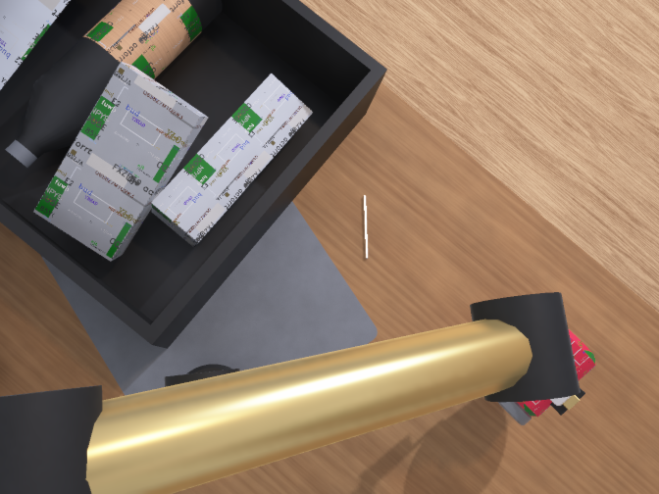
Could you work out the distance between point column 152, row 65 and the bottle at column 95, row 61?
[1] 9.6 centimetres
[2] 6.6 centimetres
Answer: [2] 6.6 centimetres
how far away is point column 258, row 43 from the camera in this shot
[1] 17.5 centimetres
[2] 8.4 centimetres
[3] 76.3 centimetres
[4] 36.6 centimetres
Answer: [3] 76.3 centimetres
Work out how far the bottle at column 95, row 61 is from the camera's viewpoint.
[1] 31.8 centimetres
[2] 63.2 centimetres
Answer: [2] 63.2 centimetres
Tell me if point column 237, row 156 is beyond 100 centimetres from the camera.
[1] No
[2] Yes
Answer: [1] No
